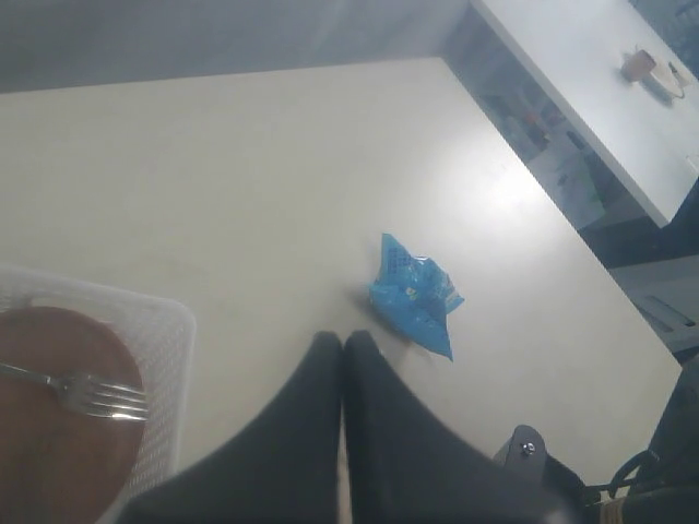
- Determine the distance from the crinkly blue packet near 412,295 to point 182,249. I need it in metres.
- 0.229 meters
- For this photo, is point 474,330 or point 154,180 closer to the camera?
- point 154,180
- How far is the crinkly blue packet near 412,295 from me, looking through this camera, in metres?
- 0.546 meters
- is point 182,249 more distant from the lens than point 454,171
- no
- How far away does point 215,159 sit from the point where this was shot, in metres?
- 0.583 meters
- Find the distance between point 632,329 and the camera. I need it in metres.
- 0.862 meters
